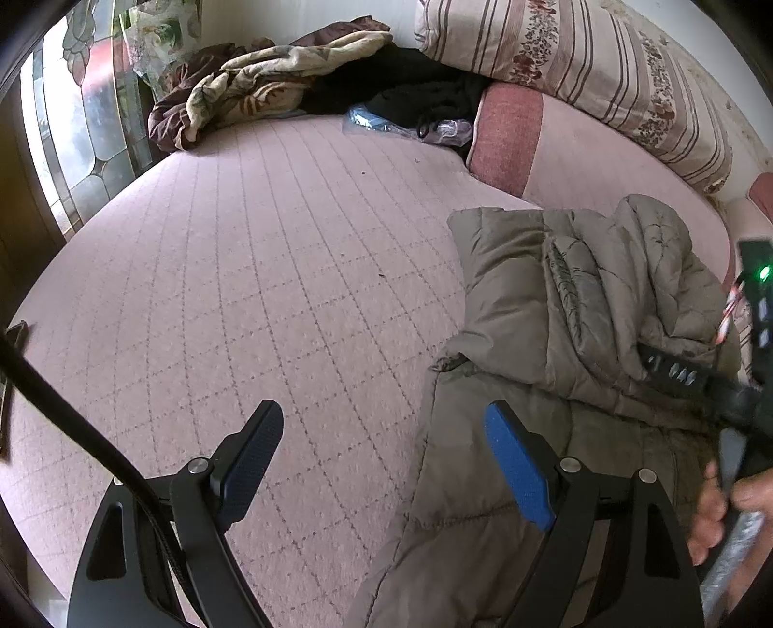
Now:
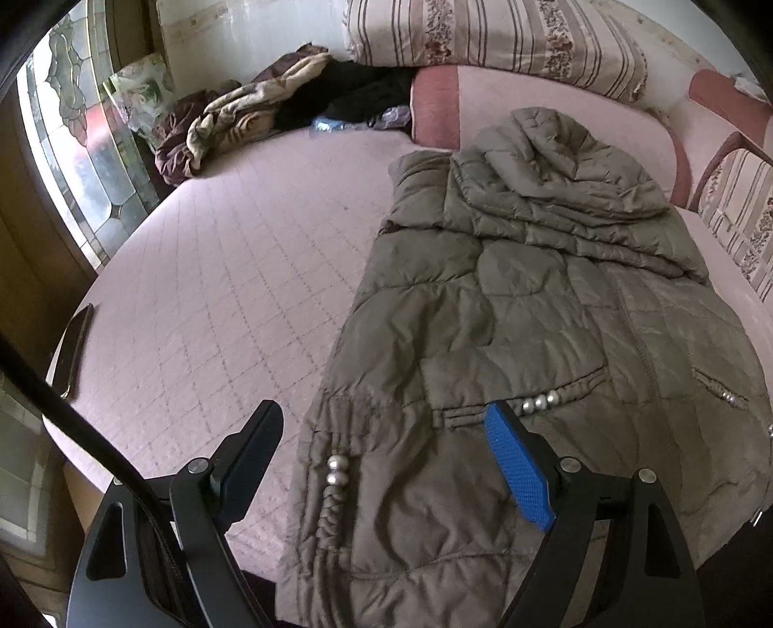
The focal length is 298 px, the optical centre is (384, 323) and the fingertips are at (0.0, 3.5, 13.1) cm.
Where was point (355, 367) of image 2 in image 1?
out of view
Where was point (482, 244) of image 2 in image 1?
[570, 409]
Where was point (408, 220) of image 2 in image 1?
[498, 368]
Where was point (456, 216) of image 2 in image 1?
[560, 374]
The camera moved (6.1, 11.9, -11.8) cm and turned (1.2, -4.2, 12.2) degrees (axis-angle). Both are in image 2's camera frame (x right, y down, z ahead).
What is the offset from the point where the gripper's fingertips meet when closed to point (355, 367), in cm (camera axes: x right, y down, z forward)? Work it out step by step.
Match in image 1: out of view, so can't triangulate
Estimated depth ≈ 18.1 cm
Right of the camera = (x - centre x) * depth / focal length = (355 - 384) * 18.1 / 298 = -1.8 cm
Down from the camera = (y - centre y) * depth / focal length = (367 - 323) * 18.1 / 298 = 2.7 cm
Offset = (right, down, depth) - fingertips = (-1.8, 2.7, 18.1) - (0.0, 3.5, 13.1) = (-1.8, -0.8, 5.0) cm
Would the fingertips close on that exact spot? no
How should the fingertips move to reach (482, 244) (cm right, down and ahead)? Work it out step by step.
Match in image 1: (570, 409)
Lens distortion: too large to triangulate
Estimated depth ≈ 28.5 cm
Right of the camera ≈ 10.0 cm
Down from the camera ≈ -8.1 cm
Offset = (right, down, depth) - fingertips = (10.0, -8.1, 28.5) - (0.0, 3.5, 13.1) = (10.0, -11.6, 15.4) cm
Would the fingertips close on that exact spot? no
